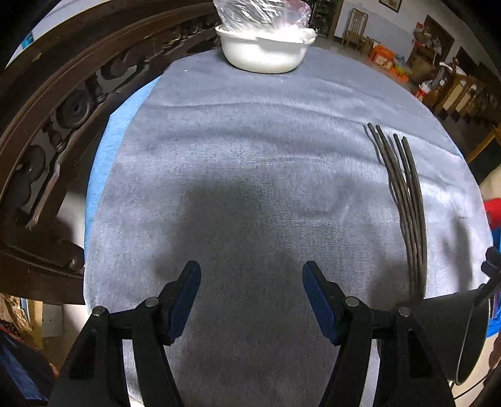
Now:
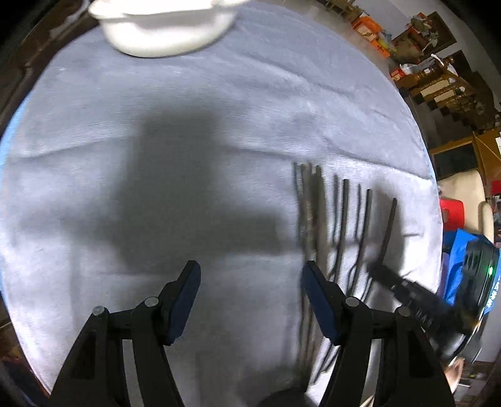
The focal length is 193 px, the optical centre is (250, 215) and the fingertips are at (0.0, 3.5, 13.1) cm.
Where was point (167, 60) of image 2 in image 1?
[272, 75]
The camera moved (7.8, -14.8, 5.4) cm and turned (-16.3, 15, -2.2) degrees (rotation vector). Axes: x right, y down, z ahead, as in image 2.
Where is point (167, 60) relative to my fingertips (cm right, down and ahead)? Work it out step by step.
In image 1: (272, 75)
Lens distortion: too large to triangulate
Depth ≈ 14.3 cm
Right of the camera ≈ -8.9 cm
Down from the camera ≈ -16.8 cm
Offset = (right, down, depth) − fingertips = (-8.9, -16.8, 14.3) − (0.0, 3.5, 13.1) = (-8.9, -20.3, 1.2) cm
Would closing now pinch that exact spot? no
